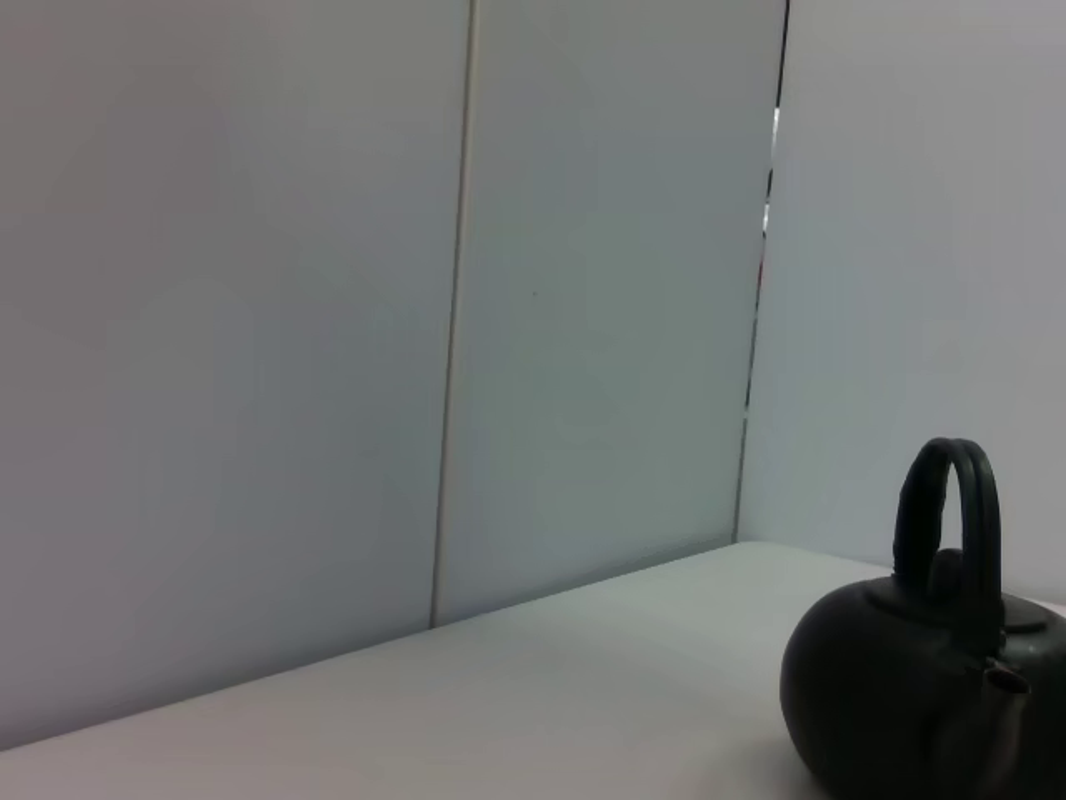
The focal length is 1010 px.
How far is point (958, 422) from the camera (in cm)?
83.8
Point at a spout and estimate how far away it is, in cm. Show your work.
Position in the image: (978, 740)
Opposite edges: (944, 726), (1018, 741)
Size in pixels = √((1018 − 944)² + (741 − 726)²) = 76 px
True size ≈ 2.6 cm
Distance = focal length × true size ÷ size in pixels = 1010 × 2.6 ÷ 76 = 34.6 cm
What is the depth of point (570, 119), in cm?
68.0
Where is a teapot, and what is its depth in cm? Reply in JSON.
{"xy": [923, 675], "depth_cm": 38.1}
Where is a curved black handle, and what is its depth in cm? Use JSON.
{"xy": [978, 624], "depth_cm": 37.9}
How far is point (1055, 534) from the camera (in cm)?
79.9
